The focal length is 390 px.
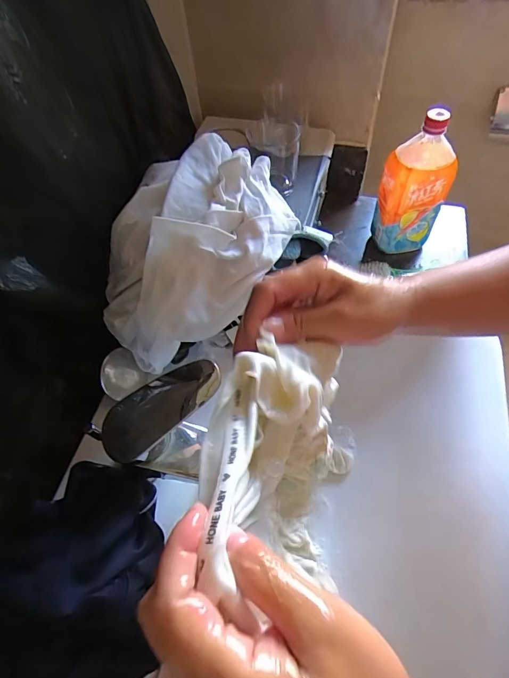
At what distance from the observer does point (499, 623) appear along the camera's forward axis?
41.1cm

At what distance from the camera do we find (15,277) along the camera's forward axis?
0.308m

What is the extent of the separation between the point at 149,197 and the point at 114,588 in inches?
13.17

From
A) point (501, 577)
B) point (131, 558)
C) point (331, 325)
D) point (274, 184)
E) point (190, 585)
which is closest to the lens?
point (190, 585)

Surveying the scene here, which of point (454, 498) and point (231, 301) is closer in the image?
point (231, 301)

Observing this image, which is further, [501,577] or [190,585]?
[501,577]

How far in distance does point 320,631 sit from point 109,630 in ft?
0.651

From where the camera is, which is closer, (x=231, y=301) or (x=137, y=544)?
(x=137, y=544)

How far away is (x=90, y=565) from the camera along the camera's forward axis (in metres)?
0.279

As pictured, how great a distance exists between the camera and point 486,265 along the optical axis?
29.1 centimetres

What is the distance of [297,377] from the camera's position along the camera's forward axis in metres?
0.227

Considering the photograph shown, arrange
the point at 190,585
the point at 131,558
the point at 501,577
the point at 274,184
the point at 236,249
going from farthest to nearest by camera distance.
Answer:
the point at 274,184 > the point at 501,577 > the point at 236,249 > the point at 131,558 > the point at 190,585

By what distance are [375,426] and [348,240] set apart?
1.198ft

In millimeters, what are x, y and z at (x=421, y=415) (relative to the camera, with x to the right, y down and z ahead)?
(218, 100, 509)

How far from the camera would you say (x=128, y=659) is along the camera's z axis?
0.273m

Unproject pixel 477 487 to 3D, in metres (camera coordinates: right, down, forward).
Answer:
(0.277, 0.184, 0.482)

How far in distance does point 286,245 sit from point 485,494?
0.389m

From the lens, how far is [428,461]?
1.650 ft

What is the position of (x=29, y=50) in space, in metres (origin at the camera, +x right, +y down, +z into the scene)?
(-0.155, -0.199, 0.268)

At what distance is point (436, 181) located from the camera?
0.569 metres

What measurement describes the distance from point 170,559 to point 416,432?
43.1 centimetres

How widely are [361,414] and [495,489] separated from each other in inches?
7.06

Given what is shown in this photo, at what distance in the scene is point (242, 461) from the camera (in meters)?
0.197
